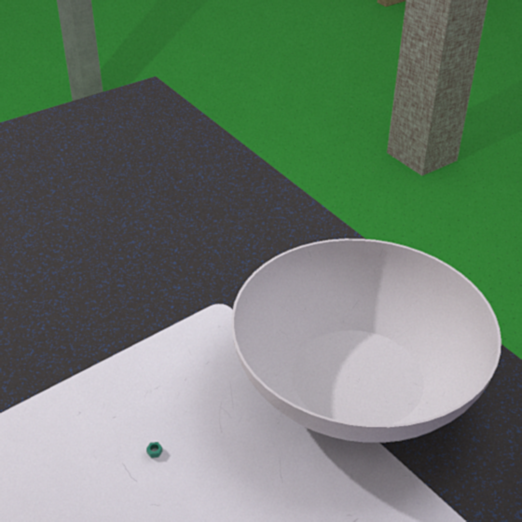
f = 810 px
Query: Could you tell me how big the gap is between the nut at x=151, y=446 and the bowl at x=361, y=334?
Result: 7.6 cm
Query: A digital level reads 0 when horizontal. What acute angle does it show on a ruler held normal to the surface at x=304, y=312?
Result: 50 degrees
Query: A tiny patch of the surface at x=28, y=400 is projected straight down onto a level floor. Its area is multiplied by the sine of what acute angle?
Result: 83 degrees
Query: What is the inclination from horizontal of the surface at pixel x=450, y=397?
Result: 43 degrees
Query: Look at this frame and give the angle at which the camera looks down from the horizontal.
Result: 40 degrees
